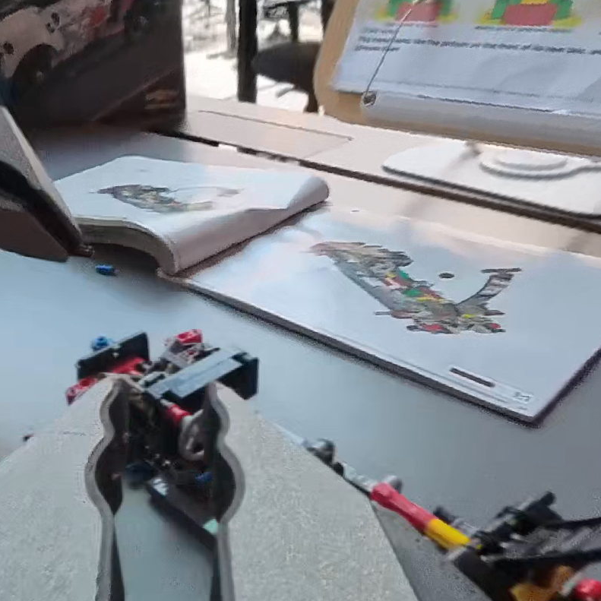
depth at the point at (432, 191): 24 in
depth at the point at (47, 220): 10 in
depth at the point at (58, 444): 4 in
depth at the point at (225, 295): 17 in
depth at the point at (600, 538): 7 in
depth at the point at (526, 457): 12 in
